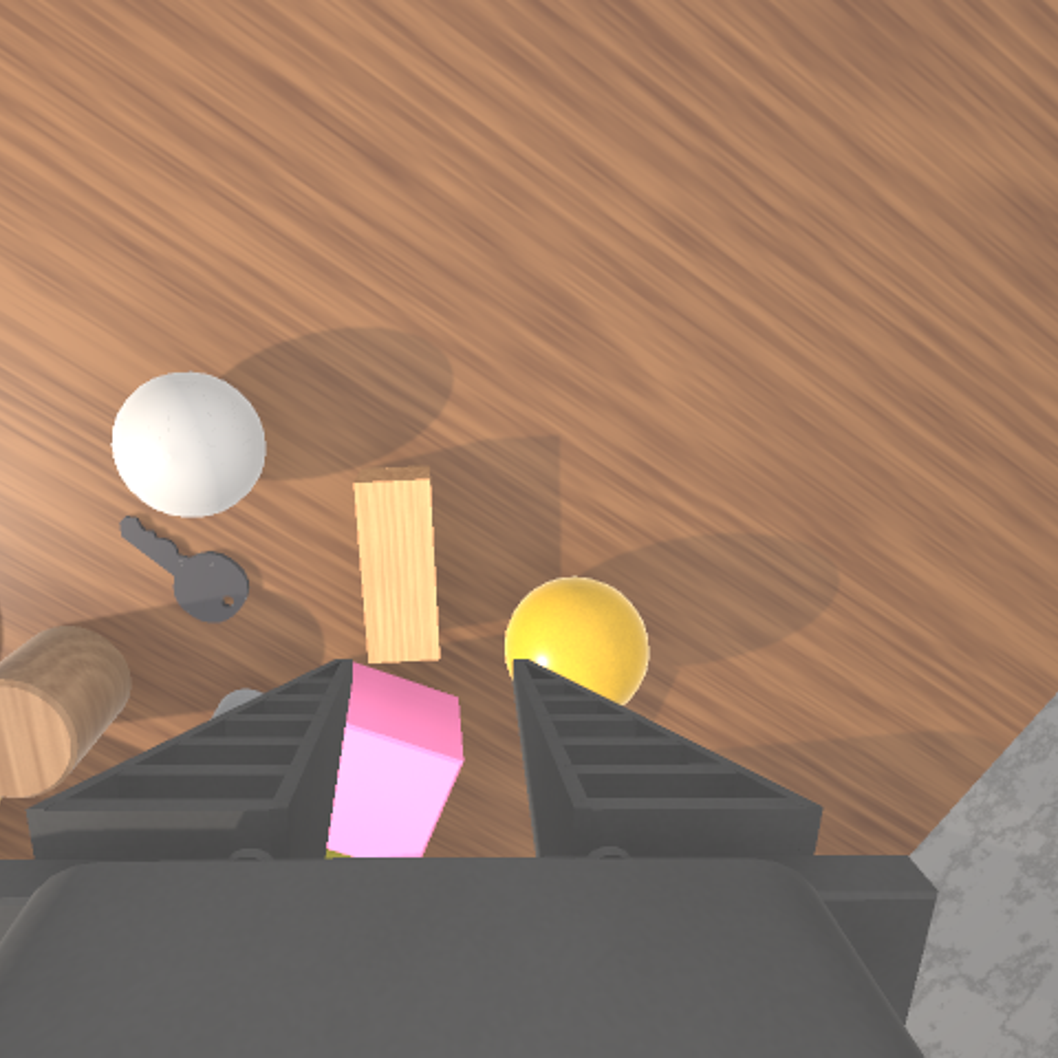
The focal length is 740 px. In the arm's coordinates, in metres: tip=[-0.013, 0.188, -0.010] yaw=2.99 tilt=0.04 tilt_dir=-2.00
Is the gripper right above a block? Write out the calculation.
Block: pixel (397, 563)
Going straight down, the gripper lands at: (431, 546)
Offset right in the image ≈ -0.009 m
Offset up in the image ≈ -0.004 m
Image right, in the arm's axes = (cos(yaw), sin(yaw)) = (cos(2.99), sin(2.99)) = (-0.989, 0.151)
Image up, in the arm's axes = (-sin(yaw), cos(yaw)) = (-0.151, -0.989)
Move = offset right × image right + offset up × image up = -0.009 × (-0.989, 0.151) + (-0.004) × (-0.151, -0.989) = (0.010, 0.003) m
Target = tip + move = (-0.013, 0.188) + (0.010, 0.003) = (-0.003, 0.191) m
Distance to move = √(0.010² + 0.003²) = 0.010 m
Lined up (within 0.02 m)? 0.010 < 0.02, so yes
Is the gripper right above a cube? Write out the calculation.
Cube: pixel (393, 765)
Going straight down, the gripper lands at: (431, 546)
Offset right in the image ≈ -0.010 m
Offset up in the image ≈ -0.059 m
Image right, in the arm's axes = (cos(yaw), sin(yaw)) = (cos(2.99), sin(2.99)) = (-0.989, 0.151)
Image up, in the arm's axes = (-sin(yaw), cos(yaw)) = (-0.151, -0.989)
Move = offset right × image right + offset up × image up = -0.010 × (-0.989, 0.151) + (-0.059) × (-0.151, -0.989) = (0.019, 0.057) m
Target = tip + move = (-0.013, 0.188) + (0.019, 0.057) = (0.006, 0.245) m
Distance to move = √(0.019² + 0.057²) = 0.060 m
Lined up (within 0.02 m)? 0.060 ≥ 0.02, so no
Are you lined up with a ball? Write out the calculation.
Ball: pixel (580, 635)
Going straight down, the gripper lands at: (431, 546)
Offset right in the image ≈ 0.041 m
Offset up in the image ≈ -0.020 m
Image right, in the arm's axes = (cos(yaw), sin(yaw)) = (cos(2.99), sin(2.99)) = (-0.989, 0.151)
Image up, in the arm's axes = (-sin(yaw), cos(yaw)) = (-0.151, -0.989)
Move = offset right × image right + offset up × image up = 0.041 × (-0.989, 0.151) + (-0.020) × (-0.151, -0.989) = (-0.038, 0.026) m
Target = tip + move = (-0.013, 0.188) + (-0.038, 0.026) = (-0.051, 0.214) m
Distance to move = √((-0.038)² + 0.026²) = 0.046 m
Lined up (within 0.02 m)? 0.046 ≥ 0.02, so no
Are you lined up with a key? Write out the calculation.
Key: pixel (192, 574)
Going straight down, the gripper lands at: (431, 546)
Offset right in the image ≈ -0.074 m
Offset up in the image ≈ -0.015 m
Image right, in the arm's axes = (cos(yaw), sin(yaw)) = (cos(2.99), sin(2.99)) = (-0.989, 0.151)
Image up, in the arm's axes = (-sin(yaw), cos(yaw)) = (-0.151, -0.989)
Move = offset right × image right + offset up × image up = -0.074 × (-0.989, 0.151) + (-0.015) × (-0.151, -0.989) = (0.075, 0.004) m
Target = tip + move = (-0.013, 0.188) + (0.075, 0.004) = (0.062, 0.192) m
Distance to move = √(0.075² + 0.004²) = 0.075 m
Lined up (within 0.02 m)? 0.075 ≥ 0.02, so no
